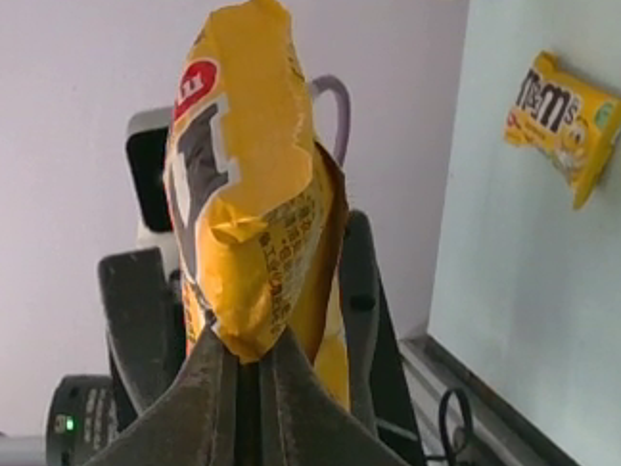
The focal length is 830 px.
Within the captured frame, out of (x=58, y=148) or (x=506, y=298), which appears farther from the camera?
(x=58, y=148)

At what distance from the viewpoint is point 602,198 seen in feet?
1.60

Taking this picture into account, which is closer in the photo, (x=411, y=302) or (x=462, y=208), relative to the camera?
(x=462, y=208)

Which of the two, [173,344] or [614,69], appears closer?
[173,344]

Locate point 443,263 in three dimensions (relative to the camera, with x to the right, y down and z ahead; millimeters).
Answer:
(119, 28, 760)

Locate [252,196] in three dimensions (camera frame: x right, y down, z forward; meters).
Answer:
(-0.008, -0.005, 0.112)

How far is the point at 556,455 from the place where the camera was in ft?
1.68

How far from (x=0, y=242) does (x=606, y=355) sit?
56.6 centimetres

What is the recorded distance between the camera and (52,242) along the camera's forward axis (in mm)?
793

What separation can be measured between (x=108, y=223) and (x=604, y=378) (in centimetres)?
49.7

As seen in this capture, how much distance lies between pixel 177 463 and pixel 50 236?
2.455ft

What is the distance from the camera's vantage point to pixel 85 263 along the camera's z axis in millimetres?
799

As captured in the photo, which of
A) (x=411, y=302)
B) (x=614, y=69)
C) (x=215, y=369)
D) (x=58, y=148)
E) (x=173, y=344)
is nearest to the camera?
(x=215, y=369)

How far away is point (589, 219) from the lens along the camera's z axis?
0.50 meters

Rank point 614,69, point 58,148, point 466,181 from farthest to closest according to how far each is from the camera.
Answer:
point 58,148, point 466,181, point 614,69

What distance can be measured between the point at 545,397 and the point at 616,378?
0.09 meters

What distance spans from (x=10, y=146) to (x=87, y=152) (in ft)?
0.24

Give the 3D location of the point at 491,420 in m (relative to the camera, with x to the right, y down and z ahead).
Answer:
(0.128, 0.134, 0.597)

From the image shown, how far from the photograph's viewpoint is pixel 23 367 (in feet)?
2.64

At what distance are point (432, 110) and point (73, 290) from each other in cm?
39.6

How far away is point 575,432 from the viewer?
19.42 inches

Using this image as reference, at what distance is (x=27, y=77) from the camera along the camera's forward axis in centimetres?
76.8

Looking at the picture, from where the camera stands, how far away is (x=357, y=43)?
808mm
